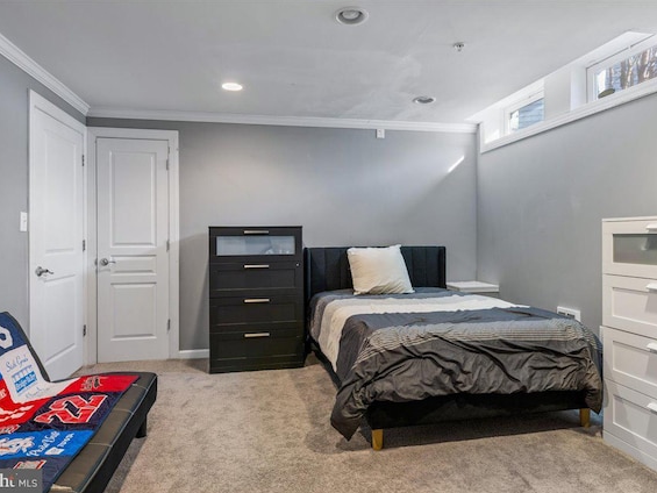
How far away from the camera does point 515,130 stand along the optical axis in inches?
156

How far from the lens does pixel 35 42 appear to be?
8.23 ft

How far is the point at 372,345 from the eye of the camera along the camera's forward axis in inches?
85.8

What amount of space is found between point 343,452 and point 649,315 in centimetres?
171

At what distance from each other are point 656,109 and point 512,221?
1.58 metres

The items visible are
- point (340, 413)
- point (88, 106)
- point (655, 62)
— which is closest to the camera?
point (340, 413)

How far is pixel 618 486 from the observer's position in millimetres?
1855

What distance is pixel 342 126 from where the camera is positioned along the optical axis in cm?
424

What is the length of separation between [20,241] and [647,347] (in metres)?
3.71

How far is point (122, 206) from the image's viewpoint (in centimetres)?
385

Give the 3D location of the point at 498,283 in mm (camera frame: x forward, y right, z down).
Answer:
(4103, 1713, 369)

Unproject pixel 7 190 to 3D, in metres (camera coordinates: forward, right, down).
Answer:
(2.55, -1.98, -0.35)

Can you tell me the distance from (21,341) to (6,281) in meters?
0.52

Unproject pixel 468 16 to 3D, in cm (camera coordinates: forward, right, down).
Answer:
(223, 76, -126)

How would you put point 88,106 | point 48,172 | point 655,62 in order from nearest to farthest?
point 655,62 → point 48,172 → point 88,106

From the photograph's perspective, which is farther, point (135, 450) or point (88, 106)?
point (88, 106)

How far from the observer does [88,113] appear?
12.4 feet

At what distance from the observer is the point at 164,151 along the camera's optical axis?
12.9 ft

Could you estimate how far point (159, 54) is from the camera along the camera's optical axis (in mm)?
2653

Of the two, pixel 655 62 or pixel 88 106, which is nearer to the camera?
pixel 655 62

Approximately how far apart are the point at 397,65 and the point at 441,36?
46 cm

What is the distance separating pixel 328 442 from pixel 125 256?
2673 mm

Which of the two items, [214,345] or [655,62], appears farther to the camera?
[214,345]
